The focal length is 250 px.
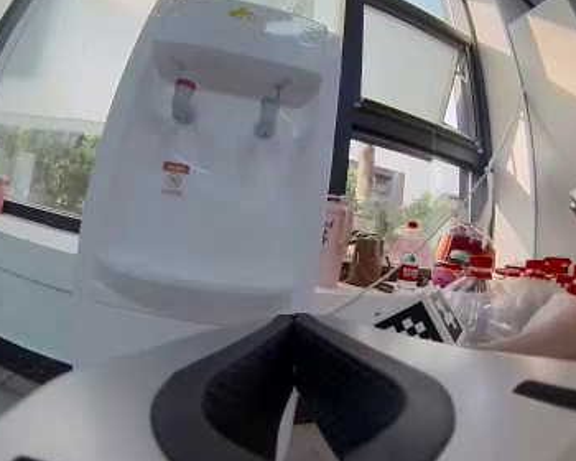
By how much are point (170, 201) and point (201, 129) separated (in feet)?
0.342

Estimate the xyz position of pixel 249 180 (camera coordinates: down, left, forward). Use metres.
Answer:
(-0.064, 0.050, 0.314)

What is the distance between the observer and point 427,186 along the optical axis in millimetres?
1192

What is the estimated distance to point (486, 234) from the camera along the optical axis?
2.672 ft

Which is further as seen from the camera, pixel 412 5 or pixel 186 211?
pixel 412 5

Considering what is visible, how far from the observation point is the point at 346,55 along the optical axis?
2.968ft

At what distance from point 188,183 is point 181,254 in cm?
8.9

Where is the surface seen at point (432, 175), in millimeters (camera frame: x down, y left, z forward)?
(-280, -772, 1193)

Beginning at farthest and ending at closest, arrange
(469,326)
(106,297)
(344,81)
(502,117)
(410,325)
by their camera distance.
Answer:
(502,117) → (344,81) → (469,326) → (106,297) → (410,325)

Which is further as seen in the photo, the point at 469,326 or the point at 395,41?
the point at 395,41

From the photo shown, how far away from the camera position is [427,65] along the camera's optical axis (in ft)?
3.687

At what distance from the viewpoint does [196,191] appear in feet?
0.985

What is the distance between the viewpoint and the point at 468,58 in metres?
1.127

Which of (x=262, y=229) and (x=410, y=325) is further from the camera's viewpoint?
(x=262, y=229)

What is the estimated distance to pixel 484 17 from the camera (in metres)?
0.992

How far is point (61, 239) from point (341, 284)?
849 millimetres

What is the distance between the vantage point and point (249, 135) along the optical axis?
12.38 inches

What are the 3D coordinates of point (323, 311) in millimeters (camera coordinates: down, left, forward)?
(207, -88, 619)

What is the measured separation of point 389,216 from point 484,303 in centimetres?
66.2

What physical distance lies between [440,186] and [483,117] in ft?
1.641

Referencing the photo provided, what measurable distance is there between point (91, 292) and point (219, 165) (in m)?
0.222

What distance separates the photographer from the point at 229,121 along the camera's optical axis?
30.9 cm

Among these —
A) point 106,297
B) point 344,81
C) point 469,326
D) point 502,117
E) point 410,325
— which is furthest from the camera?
point 502,117
